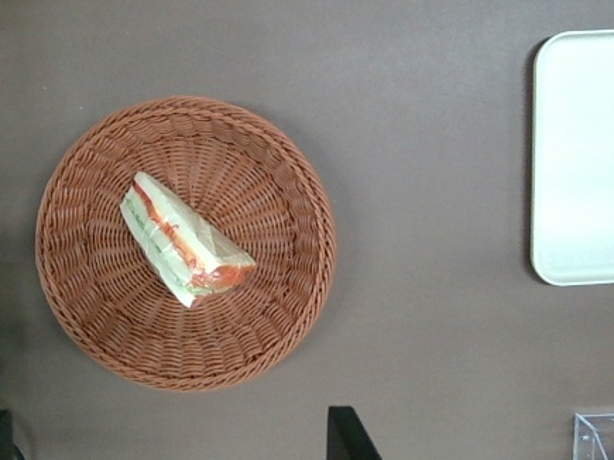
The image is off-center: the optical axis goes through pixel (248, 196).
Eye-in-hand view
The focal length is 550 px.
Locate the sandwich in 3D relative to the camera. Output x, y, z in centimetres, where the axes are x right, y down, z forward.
(-5.6, 3.9, 48.1)
